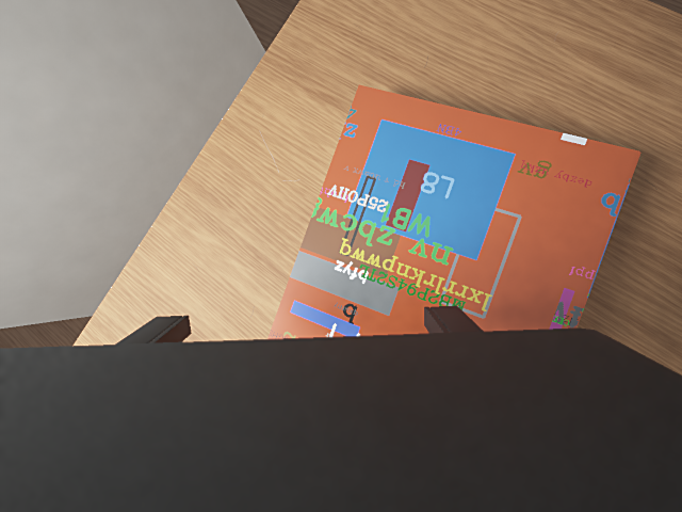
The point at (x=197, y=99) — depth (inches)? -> 21.7
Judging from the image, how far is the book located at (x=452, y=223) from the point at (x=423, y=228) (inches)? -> 0.6
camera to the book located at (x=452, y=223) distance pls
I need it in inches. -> 6.3
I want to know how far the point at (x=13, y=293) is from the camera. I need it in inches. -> 19.1
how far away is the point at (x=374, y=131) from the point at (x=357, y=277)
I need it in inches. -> 3.4
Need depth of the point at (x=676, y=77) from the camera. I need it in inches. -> 6.4
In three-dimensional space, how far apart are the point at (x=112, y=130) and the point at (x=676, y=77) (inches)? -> 25.0
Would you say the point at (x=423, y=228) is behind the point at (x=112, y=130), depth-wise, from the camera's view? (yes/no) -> No.
